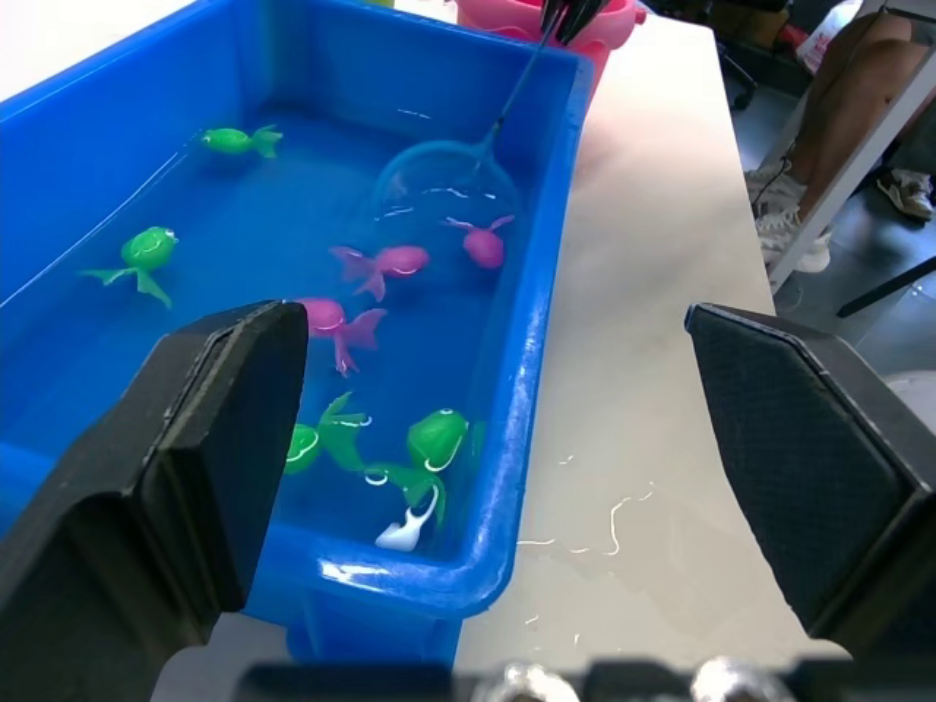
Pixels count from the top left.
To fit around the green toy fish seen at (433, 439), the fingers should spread 1.7 cm.
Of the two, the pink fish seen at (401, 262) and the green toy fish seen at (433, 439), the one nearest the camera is the green toy fish.
